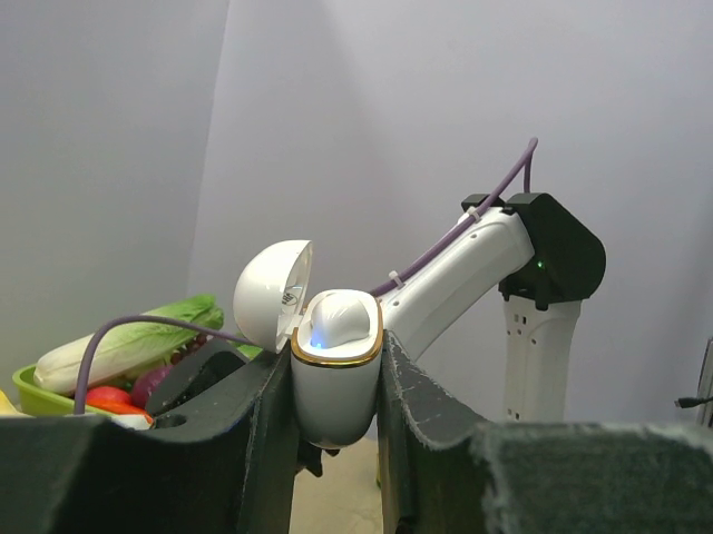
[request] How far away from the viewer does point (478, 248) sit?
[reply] 14.7 inches
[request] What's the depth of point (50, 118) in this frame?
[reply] 26.1 inches
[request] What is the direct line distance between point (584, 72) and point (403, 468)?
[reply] 32.7 inches
